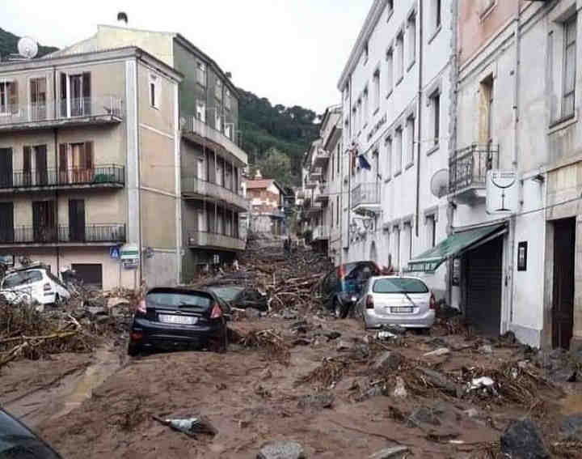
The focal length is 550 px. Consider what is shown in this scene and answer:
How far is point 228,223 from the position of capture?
46.4m

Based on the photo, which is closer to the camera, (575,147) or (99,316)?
(575,147)

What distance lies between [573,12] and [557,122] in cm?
201

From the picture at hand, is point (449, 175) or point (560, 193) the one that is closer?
point (560, 193)

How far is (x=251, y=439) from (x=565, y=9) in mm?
9432

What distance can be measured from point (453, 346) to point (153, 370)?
6.46 meters

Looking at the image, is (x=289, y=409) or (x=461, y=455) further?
(x=289, y=409)

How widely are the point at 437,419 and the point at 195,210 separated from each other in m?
33.8

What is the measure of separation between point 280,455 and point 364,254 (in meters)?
24.9

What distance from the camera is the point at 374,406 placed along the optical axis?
273 inches

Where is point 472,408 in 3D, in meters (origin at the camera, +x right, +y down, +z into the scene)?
(2.30, 2.26, 6.97)

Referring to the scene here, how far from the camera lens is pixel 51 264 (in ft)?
111

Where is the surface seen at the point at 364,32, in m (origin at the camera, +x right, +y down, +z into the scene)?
(3.96, -10.63, 29.81)

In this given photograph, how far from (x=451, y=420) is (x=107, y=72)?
30936mm

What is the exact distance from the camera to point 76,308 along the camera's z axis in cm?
1928

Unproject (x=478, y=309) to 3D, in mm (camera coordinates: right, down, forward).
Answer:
(4914, 2093, 14398)

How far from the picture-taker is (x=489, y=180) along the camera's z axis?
11.9 metres

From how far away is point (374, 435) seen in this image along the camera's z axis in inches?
232

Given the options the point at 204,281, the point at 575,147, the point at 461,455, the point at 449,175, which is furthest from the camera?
the point at 204,281

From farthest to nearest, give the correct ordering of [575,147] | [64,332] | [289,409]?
[64,332], [575,147], [289,409]

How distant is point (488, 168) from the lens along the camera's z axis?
13477mm

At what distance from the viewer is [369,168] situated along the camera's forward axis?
27.0 metres

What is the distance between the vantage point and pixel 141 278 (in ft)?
105
